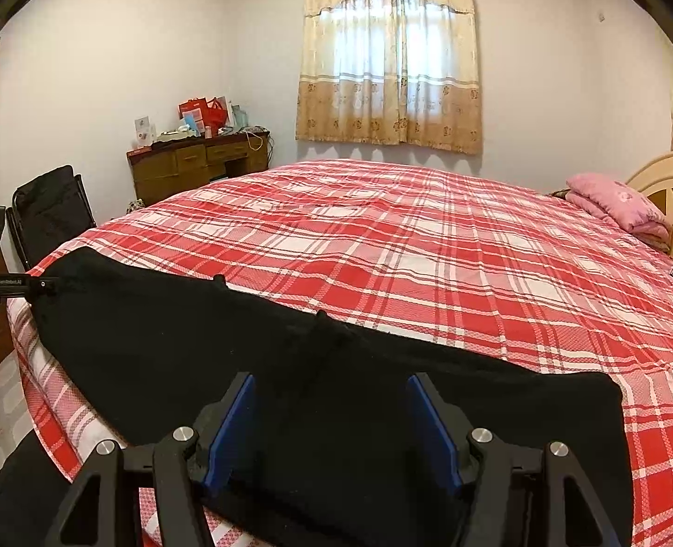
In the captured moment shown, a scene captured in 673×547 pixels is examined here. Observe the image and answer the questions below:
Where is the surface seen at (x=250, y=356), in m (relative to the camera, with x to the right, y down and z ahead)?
(-0.058, 0.055, 0.180)

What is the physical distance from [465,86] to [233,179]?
1944 mm

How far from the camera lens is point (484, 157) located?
189.4 cm

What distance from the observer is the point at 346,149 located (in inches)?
90.47

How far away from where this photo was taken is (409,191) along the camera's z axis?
0.71 m

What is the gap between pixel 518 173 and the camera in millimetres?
1826

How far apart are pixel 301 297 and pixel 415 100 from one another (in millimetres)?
2205

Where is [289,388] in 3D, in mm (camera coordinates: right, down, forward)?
(-28, 67, 158)

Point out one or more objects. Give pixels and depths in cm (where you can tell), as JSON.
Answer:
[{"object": "black chair", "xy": [53, 210]}, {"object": "cream headboard", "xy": [667, 177]}, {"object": "brown desk", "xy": [197, 168], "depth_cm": 174.8}, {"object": "pink pillow", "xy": [616, 205]}]

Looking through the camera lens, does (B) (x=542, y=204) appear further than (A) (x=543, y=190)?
No

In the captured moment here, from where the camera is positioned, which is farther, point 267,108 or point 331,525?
point 267,108

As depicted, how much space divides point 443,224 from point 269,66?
2.65 m

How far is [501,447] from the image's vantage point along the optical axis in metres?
0.06

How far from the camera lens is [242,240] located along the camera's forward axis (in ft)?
1.29

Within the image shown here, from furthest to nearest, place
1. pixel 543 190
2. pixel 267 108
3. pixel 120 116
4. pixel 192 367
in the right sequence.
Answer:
pixel 267 108 → pixel 543 190 → pixel 120 116 → pixel 192 367

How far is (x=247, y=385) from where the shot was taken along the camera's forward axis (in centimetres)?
10.1

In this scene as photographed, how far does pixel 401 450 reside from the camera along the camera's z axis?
11.9 cm

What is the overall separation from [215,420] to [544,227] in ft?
2.32
